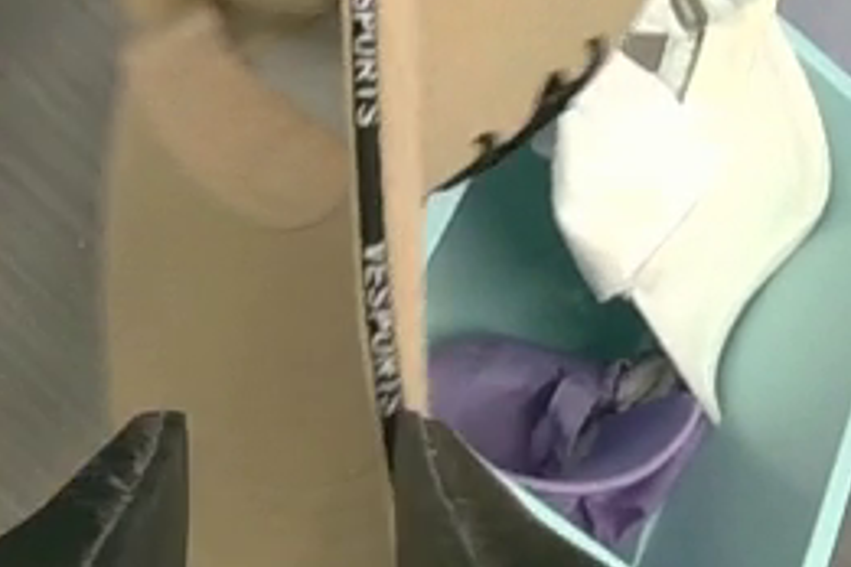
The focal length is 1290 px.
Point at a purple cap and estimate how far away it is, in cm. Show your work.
Location: (536, 421)
Opposite edges: (467, 334), (675, 479)
Size in pixels = √((675 - 467)² + (479 - 334)²) = 254 px
True size ≈ 11.7 cm
Depth = focal length × true size / size in pixels = 1290 × 11.7 / 254 = 59.4 cm
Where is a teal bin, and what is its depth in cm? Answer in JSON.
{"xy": [846, 373], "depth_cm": 55.0}
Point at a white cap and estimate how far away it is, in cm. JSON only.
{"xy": [683, 164], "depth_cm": 48.3}
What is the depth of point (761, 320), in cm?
62.9
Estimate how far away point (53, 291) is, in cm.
55.3
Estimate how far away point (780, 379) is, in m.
0.587
